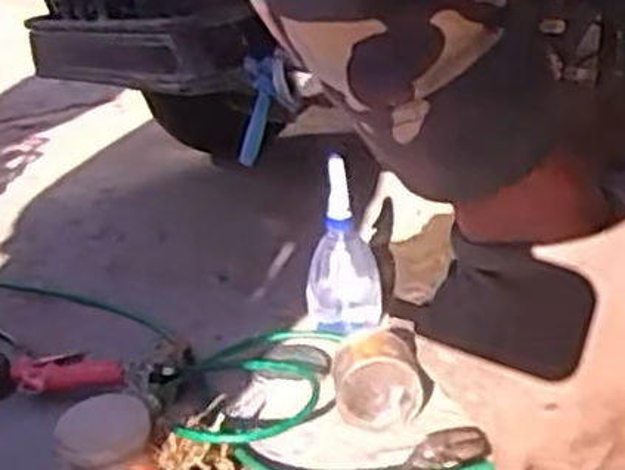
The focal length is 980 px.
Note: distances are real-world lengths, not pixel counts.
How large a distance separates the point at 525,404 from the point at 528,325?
0.03 meters

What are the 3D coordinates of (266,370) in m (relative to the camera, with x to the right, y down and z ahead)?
(-0.047, 0.136, 1.003)

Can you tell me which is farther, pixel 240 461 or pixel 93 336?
pixel 93 336

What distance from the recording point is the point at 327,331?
3.734ft

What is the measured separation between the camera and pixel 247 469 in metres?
0.90

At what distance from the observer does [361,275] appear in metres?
1.12

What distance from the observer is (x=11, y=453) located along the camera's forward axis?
37.41 inches

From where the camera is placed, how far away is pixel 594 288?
1.358 feet

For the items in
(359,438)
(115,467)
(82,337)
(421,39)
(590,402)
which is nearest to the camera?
(421,39)

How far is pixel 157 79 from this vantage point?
40.91 inches

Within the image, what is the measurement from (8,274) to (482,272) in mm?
1025

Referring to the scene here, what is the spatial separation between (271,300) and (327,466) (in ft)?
1.06

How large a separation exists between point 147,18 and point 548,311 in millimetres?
738

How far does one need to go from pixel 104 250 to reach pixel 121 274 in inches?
3.11

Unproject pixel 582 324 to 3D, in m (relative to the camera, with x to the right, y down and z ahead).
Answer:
(0.111, 0.036, 0.412)

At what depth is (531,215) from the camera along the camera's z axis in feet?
1.37

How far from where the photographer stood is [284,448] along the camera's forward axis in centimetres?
94.7

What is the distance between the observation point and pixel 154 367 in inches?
39.96

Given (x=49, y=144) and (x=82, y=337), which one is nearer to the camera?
(x=82, y=337)

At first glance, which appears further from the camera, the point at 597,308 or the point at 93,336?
the point at 93,336

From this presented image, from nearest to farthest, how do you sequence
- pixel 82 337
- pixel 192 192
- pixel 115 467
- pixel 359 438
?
1. pixel 115 467
2. pixel 359 438
3. pixel 82 337
4. pixel 192 192

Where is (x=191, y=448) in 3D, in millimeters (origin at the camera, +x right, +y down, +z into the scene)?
(-106, 184, 859)

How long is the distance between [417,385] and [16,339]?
48.0 cm
